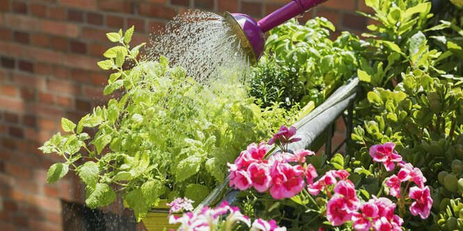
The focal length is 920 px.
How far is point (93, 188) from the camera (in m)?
1.415
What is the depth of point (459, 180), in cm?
128.2
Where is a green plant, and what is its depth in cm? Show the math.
Location: (157, 133)
Edges: (44, 152), (294, 108)
Size in the image = sqrt((294 - 44)^2 + (152 - 108)^2) = 254 px
Real size: about 41.0 cm
Distance from the camera = focal length * real size / size in the image = 920 * 41.0 / 254 = 148.5 cm
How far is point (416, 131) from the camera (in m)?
1.489
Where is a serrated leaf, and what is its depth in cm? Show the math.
Location: (138, 203)
Edges: (131, 190), (144, 216)
Size in the image = sqrt((144 - 131)^2 + (216 - 190)^2) = 29 px
Real size: about 4.3 cm
Distance from the camera = focal length * real size / size in the image = 920 * 4.3 / 29 = 136.4 cm
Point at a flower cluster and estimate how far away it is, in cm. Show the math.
Location: (271, 170)
Edges: (229, 169), (316, 172)
Size in the image = sqrt((316 - 229)^2 + (172 - 169)^2) = 87 px
Real size: about 11.1 cm
Distance from the camera = focal length * real size / size in the image = 920 * 11.1 / 87 = 117.4 cm
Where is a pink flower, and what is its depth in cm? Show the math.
Location: (286, 180)
Edges: (276, 198), (295, 165)
Size in the image = sqrt((295 - 276)^2 + (198 - 165)^2) = 38 px
Real size: about 4.8 cm
Distance from the camera = focal length * real size / size in the image = 920 * 4.8 / 38 = 116.2 cm
